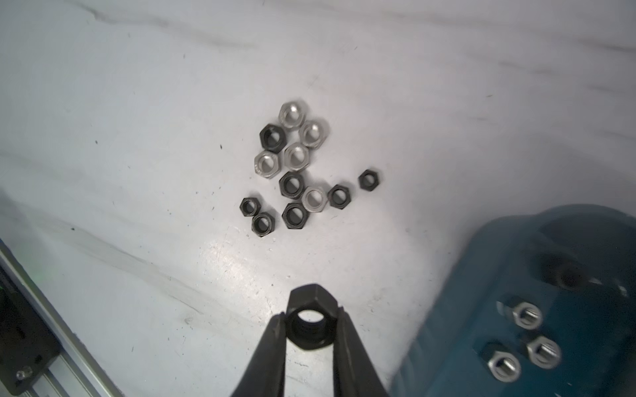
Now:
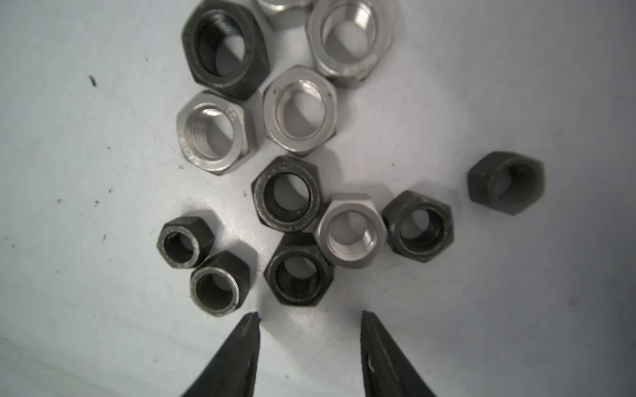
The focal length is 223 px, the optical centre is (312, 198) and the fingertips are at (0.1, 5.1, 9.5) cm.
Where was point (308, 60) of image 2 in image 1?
[299, 140]
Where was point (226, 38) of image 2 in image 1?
[272, 133]
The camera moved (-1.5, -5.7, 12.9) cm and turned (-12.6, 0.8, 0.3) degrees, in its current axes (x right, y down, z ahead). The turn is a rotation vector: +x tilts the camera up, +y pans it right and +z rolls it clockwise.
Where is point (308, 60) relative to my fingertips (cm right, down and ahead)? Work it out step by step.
In image 1: (299, 140)
Lens distortion: small, but non-square pixels can throw off triangulation
Depth ≈ 7.8 cm
Right of the camera ≈ -0.2 cm
Down from the camera ≈ -4.5 cm
From the fingertips = (right, down, depth) − fingertips = (-0.2, -4.5, 7.8) − (0.1, 5.1, 9.5) = (-0.3, -9.6, -1.7) cm
Between the fingers? no
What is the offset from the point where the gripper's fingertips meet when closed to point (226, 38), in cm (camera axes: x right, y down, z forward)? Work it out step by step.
In image 1: (272, 133)
Lens distortion: small
Without the rotation = (272, 133) rotated by (12.6, -0.8, -0.3) degrees = (264, 75)
Shift in x = 264 − 226 = 38 px
Pixels from centre = 264 − 312 = -48 px
Depth = (focal length × move right − pixels from centre × move ahead) ÷ shift = (223 × (-1.5) − (-48) × 12.9) ÷ 38 = (-334.5 − (-619.2)) ÷ 38 = 284.7 ÷ 38 = 7.5 cm
Right of the camera ≈ -2.9 cm
Down from the camera ≈ -5.0 cm
From the fingertips = (right, down, depth) − fingertips = (-2.9, -5.0, 7.5) − (0.1, 5.1, 9.5) = (-3.0, -10.1, -2.0) cm
Between the fingers? no
